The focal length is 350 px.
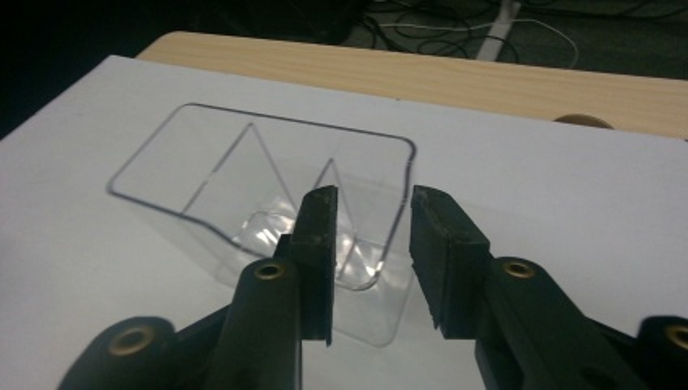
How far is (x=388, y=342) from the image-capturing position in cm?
19.3

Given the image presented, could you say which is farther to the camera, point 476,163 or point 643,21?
point 643,21

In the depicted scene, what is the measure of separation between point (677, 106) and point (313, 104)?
297mm

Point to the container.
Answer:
(244,179)

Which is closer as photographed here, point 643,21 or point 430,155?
point 430,155

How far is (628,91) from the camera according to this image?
296mm

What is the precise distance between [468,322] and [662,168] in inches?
9.17

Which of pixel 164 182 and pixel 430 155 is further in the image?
pixel 430 155

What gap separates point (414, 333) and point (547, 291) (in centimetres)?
14.3

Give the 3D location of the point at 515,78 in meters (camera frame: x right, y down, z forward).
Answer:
(0.162, -0.109, 0.330)

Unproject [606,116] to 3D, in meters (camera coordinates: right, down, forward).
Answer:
(0.215, -0.064, 0.286)

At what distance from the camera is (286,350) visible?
0.169ft

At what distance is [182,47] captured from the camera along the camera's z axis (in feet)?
1.592

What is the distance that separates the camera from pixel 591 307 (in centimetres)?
18.5

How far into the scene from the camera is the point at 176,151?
0.184 metres

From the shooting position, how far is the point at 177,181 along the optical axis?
184 mm

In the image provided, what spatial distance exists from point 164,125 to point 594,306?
24.3cm

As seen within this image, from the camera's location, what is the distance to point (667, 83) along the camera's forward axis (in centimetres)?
29.4
